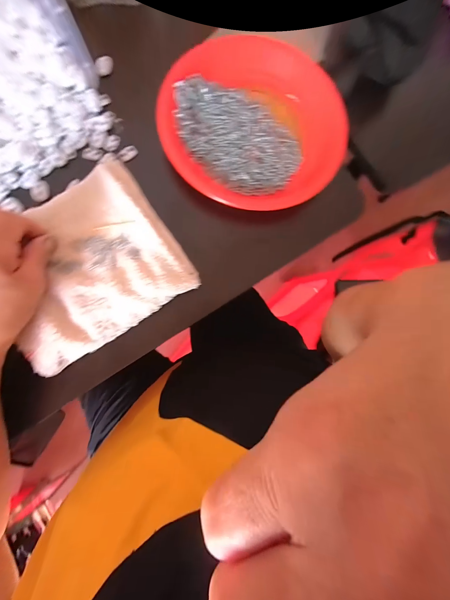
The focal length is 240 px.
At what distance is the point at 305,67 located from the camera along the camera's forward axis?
0.316 m

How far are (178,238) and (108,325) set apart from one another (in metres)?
0.139

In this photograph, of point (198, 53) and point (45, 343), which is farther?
point (198, 53)

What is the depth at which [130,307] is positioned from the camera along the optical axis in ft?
0.837

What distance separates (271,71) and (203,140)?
141 millimetres

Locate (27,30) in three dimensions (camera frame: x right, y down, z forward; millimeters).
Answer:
(-220, -299, 266)

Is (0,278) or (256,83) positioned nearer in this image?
(0,278)

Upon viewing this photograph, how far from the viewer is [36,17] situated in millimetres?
268

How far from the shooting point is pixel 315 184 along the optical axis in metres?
0.297

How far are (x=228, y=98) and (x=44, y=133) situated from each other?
230 mm

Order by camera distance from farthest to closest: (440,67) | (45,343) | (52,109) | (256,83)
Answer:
(440,67), (256,83), (52,109), (45,343)

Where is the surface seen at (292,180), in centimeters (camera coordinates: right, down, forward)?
(8.8, -15.6, 31.0)

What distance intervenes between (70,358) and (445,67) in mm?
664

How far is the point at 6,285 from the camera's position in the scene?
0.662 feet

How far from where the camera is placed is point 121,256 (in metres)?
0.267

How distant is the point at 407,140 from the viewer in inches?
16.23

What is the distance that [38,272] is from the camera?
23.0cm

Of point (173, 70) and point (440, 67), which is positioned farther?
point (440, 67)

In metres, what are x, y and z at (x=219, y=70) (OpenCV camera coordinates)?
(-0.007, -0.304, 0.316)

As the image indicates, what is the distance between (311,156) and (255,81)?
13.0 cm

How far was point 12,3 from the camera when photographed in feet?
0.859

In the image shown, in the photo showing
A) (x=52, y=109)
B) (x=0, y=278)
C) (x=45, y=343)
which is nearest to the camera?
(x=0, y=278)

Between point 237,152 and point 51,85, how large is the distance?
0.227 m
